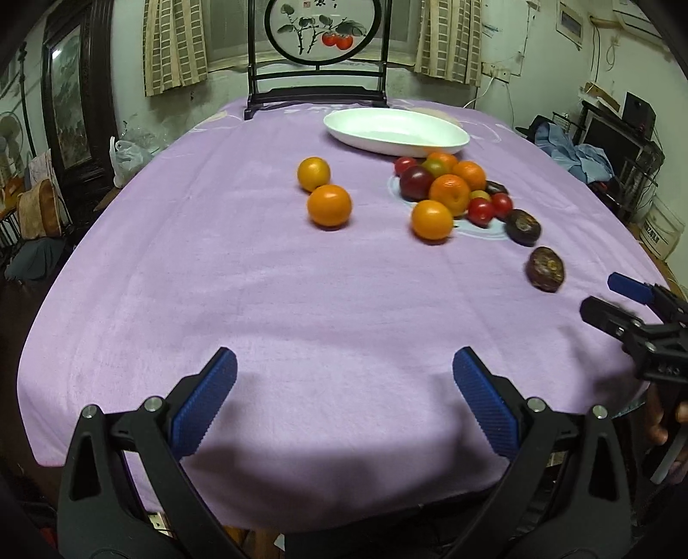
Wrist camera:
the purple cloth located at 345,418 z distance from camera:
0.114 m.
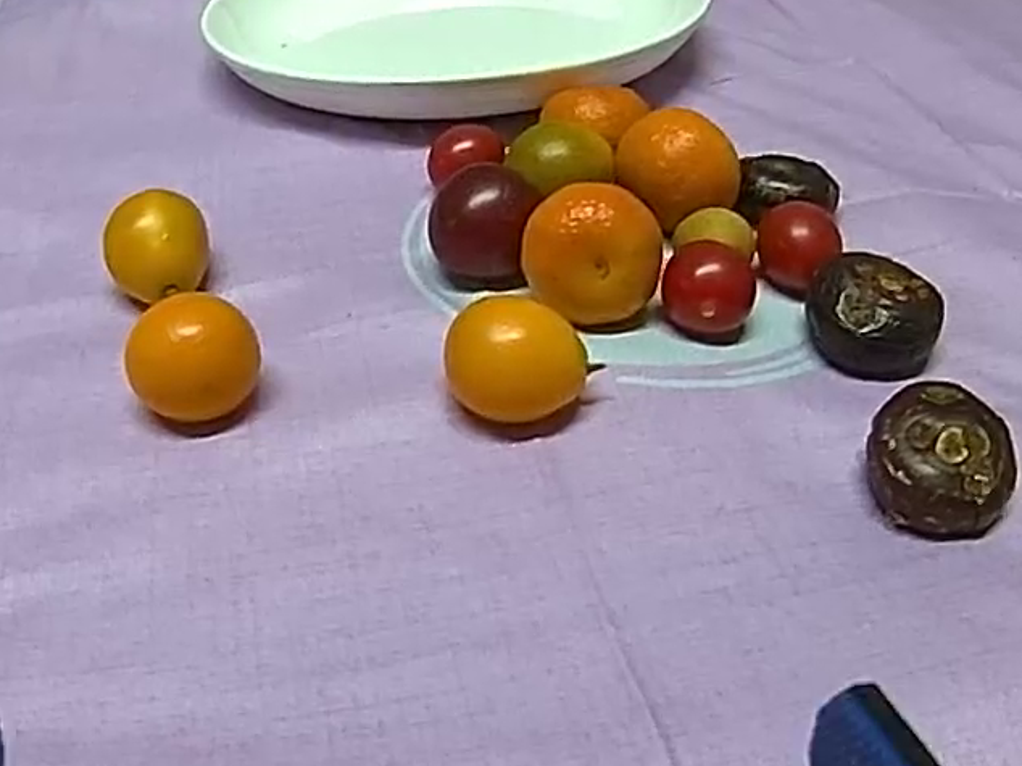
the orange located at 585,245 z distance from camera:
0.289 m.
